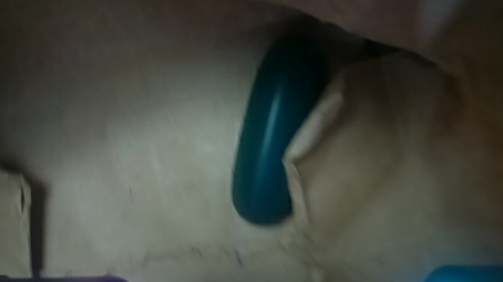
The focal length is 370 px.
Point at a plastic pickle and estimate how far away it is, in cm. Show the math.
Position in the image: (271, 141)
Endpoints: (251, 221), (303, 35)
Apparent size = sqrt((303 - 251)**2 + (221 - 35)**2) = 193 px
Physical size ~ 7.3 cm
Depth = focal length * physical size / apparent size = 370 * 7.3 / 193 = 14.0 cm
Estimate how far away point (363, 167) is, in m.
0.143
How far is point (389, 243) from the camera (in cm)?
14.6
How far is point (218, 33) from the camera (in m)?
0.139
